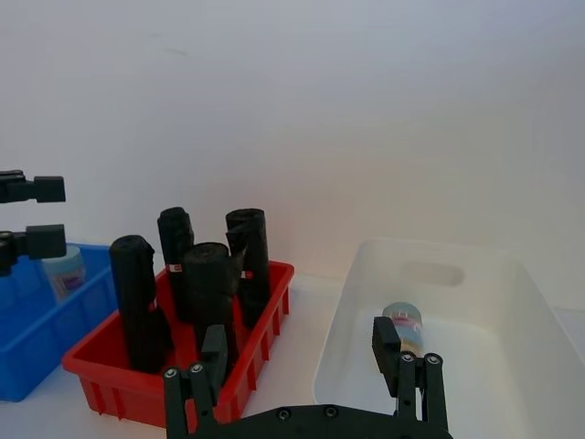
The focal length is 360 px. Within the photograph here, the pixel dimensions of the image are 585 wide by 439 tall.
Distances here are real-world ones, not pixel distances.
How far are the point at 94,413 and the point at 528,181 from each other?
1.923ft

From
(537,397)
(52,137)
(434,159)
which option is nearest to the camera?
(537,397)

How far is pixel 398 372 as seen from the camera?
13.6 centimetres

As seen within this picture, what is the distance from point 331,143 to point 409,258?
0.197 metres

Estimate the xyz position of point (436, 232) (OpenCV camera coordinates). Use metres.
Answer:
(0.216, 0.019, 0.533)

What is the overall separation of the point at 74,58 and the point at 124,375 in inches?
20.61

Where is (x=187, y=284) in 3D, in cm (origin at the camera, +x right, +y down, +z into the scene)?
(-10.0, 6.3, 34.7)

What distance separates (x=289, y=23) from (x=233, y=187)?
0.850 ft

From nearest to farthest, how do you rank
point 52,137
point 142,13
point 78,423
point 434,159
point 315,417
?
point 315,417, point 78,423, point 434,159, point 142,13, point 52,137

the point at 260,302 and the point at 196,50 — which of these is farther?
the point at 196,50

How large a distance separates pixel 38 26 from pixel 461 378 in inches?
31.46

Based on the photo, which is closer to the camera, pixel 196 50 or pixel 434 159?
pixel 434 159

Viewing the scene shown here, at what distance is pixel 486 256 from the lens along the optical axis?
44.6 centimetres

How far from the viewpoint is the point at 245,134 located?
0.558m

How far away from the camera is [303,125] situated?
528 millimetres

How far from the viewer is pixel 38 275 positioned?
57.4 centimetres

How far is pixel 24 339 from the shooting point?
0.375m

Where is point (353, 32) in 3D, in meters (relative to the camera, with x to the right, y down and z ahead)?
(0.081, -0.244, 0.465)

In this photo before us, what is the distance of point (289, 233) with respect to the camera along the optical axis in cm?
60.3

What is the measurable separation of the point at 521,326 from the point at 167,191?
0.558 meters

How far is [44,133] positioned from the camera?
25.95 inches

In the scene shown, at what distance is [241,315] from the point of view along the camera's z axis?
483 mm
